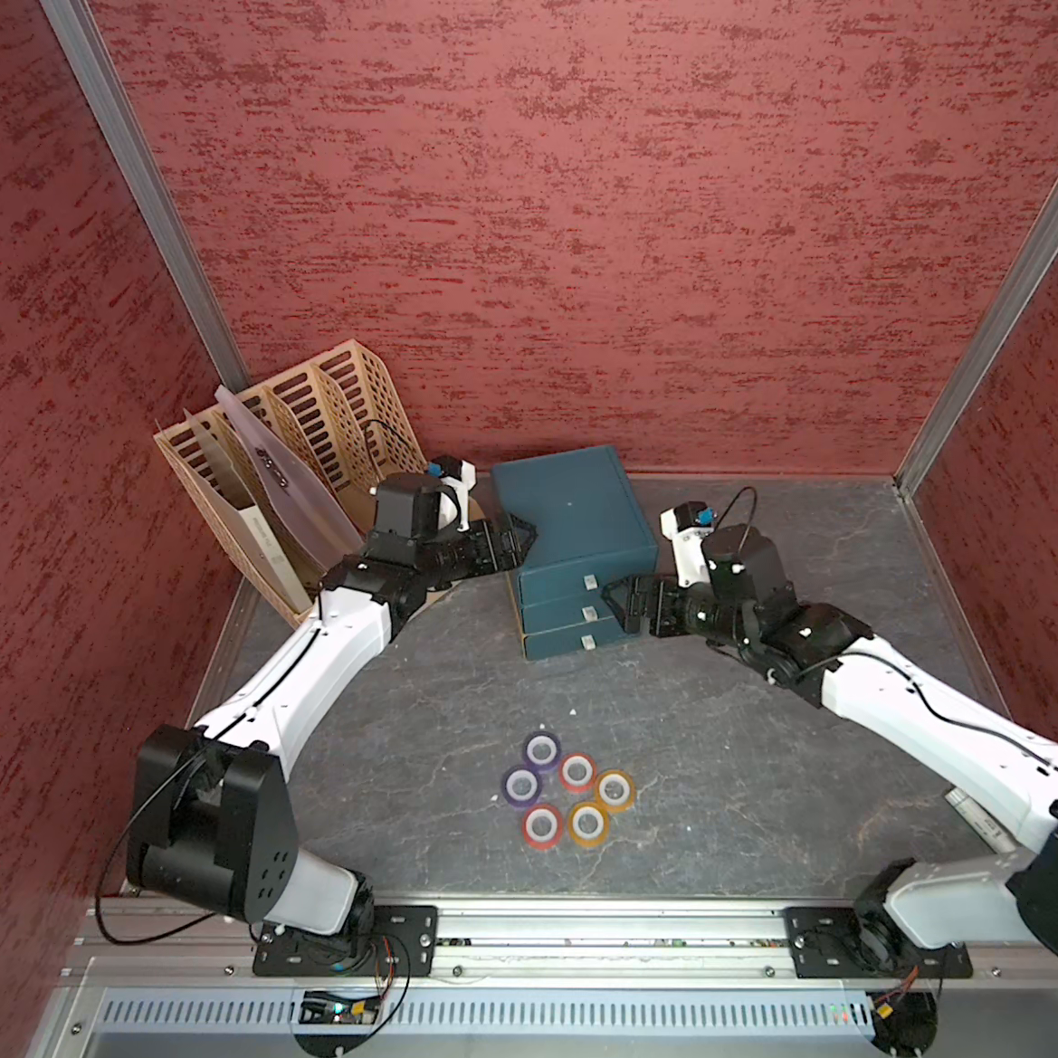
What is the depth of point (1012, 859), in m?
0.535
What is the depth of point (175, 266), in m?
0.920
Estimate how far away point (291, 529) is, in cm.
84.0
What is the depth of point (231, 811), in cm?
42.4
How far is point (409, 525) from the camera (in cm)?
64.7
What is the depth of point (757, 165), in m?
0.841
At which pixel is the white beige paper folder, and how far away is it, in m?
(240, 497), 0.794 m
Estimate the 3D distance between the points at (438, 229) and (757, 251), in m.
0.449
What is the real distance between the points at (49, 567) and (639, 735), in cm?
73.8
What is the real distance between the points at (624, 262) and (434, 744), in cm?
73.3
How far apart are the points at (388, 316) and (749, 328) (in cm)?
56.3
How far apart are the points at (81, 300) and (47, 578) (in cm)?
32.5
